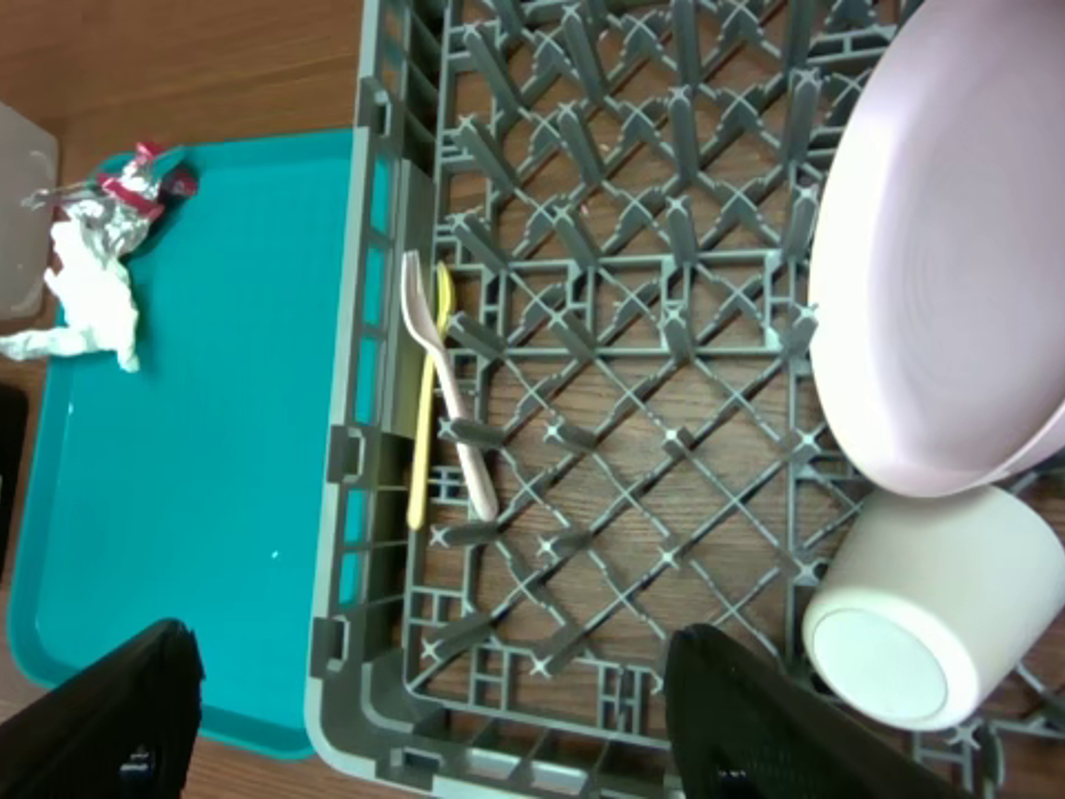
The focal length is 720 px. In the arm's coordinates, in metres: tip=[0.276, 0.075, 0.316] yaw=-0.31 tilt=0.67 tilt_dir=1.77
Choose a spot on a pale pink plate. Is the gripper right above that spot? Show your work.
Pale pink plate: at (977, 251)
Going straight down, the gripper lands at: (647, 540)
Gap right in the picture: about 0.138 m
Gap up in the picture: about 0.118 m
Picture right, in the arm's axes = (cos(yaw), sin(yaw)) = (cos(-0.31), sin(-0.31)) = (0.952, -0.305)
Picture up, in the arm's axes = (-sin(yaw), cos(yaw)) = (0.305, 0.952)
Move = gap right * picture right + gap up * picture up = 0.138 * (0.952, -0.305) + 0.118 * (0.305, 0.952) = (0.167, 0.070) m
Target = tip + move = (0.276, 0.075) + (0.167, 0.070) = (0.443, 0.145) m
Length of the move = sqrt(0.167^2 + 0.070^2) = 0.181 m
Lined up (within 0.02 m)? 0.181 >= 0.02, so no
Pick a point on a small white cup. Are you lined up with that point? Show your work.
Small white cup: at (941, 595)
Going straight down, the gripper lands at: (647, 540)
Gap right in the picture: about 0.108 m
Gap up in the picture: about -0.012 m
Picture right, in the arm's axes = (cos(yaw), sin(yaw)) = (cos(-0.31), sin(-0.31)) = (0.952, -0.305)
Picture up, in the arm's axes = (-sin(yaw), cos(yaw)) = (0.305, 0.952)
Move = gap right * picture right + gap up * picture up = 0.108 * (0.952, -0.305) + (-0.012) * (0.305, 0.952) = (0.099, -0.044) m
Target = tip + move = (0.276, 0.075) + (0.099, -0.044) = (0.375, 0.031) m
Length of the move = sqrt(0.099^2 + (-0.044)^2) = 0.108 m
Lined up (within 0.02 m)? 0.108 >= 0.02, so no
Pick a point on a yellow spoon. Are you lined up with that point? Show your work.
Yellow spoon: at (444, 276)
Going straight down, the gripper lands at: (647, 540)
Gap right in the picture: about -0.109 m
Gap up in the picture: about 0.154 m
Picture right, in the arm's axes = (cos(yaw), sin(yaw)) = (cos(-0.31), sin(-0.31)) = (0.952, -0.305)
Picture up, in the arm's axes = (-sin(yaw), cos(yaw)) = (0.305, 0.952)
Move = gap right * picture right + gap up * picture up = -0.109 * (0.952, -0.305) + 0.154 * (0.305, 0.952) = (-0.057, 0.180) m
Target = tip + move = (0.276, 0.075) + (-0.057, 0.180) = (0.219, 0.255) m
Length of the move = sqrt((-0.057)^2 + 0.180^2) = 0.189 m
Lined up (within 0.02 m)? 0.189 >= 0.02, so no
